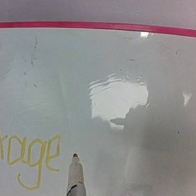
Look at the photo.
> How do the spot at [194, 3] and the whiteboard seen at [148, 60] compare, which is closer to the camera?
whiteboard seen at [148, 60]
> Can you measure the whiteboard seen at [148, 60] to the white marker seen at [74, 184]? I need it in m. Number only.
0.111
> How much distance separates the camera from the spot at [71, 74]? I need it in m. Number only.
0.194
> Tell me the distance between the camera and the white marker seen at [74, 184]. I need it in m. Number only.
0.110
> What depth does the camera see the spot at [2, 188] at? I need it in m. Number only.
0.234
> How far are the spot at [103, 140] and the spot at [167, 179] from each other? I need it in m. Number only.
0.068
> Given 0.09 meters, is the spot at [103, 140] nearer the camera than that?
No
